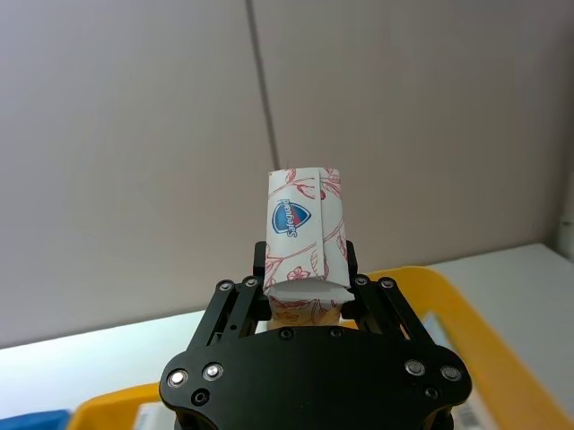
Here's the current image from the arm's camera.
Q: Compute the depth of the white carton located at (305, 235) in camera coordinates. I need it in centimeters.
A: 15.0 centimeters.
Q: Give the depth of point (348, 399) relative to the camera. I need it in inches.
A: 3.8 inches.
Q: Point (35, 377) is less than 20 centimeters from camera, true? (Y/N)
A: N.
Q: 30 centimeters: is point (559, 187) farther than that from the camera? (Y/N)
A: Y.
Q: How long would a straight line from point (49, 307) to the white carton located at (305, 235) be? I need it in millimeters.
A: 497 millimeters.
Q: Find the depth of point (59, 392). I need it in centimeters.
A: 43.7 centimeters.
